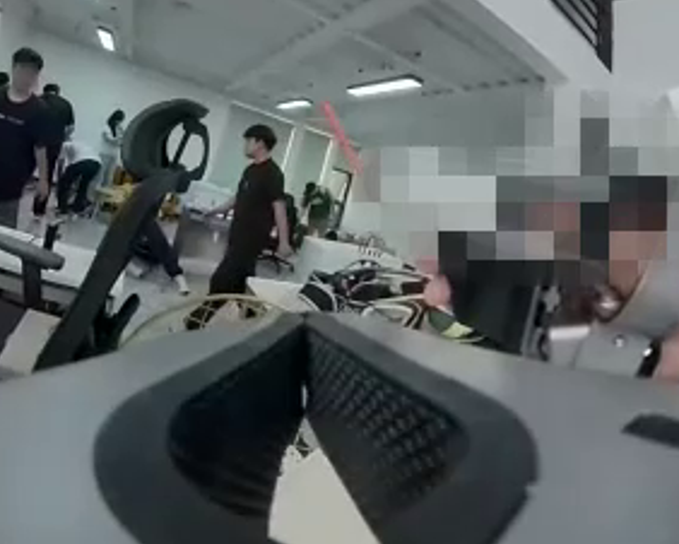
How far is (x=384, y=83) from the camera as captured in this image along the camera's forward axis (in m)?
3.352

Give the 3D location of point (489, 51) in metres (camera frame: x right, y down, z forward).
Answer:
(1.433, -1.881, 2.761)

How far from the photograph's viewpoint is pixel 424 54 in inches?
122.79

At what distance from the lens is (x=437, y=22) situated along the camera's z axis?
8.016 ft

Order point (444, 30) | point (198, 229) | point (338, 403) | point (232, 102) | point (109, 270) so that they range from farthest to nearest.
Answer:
point (232, 102), point (198, 229), point (444, 30), point (109, 270), point (338, 403)

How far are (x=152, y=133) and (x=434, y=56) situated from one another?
341.6cm

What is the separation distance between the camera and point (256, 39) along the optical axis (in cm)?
354.8

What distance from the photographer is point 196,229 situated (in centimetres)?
366.8

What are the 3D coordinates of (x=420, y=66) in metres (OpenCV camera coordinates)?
(0.926, -2.143, 3.435)

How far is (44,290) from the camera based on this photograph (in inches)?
43.05

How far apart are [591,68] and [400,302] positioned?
300.0 cm

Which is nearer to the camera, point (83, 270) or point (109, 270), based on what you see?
point (109, 270)

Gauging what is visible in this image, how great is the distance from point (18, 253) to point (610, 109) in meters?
4.326

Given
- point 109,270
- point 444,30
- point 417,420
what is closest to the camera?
point 417,420

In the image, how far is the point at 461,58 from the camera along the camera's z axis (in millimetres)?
3028

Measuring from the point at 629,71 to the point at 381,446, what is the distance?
4.195 meters

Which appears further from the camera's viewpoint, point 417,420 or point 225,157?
point 225,157

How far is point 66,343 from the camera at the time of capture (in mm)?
548

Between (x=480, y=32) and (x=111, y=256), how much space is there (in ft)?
10.215

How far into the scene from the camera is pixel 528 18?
6.301 ft

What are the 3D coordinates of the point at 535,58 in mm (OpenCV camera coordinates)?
(1500, -1440, 2194)

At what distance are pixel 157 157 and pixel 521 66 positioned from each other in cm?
353.5

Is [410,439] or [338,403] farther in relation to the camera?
[338,403]
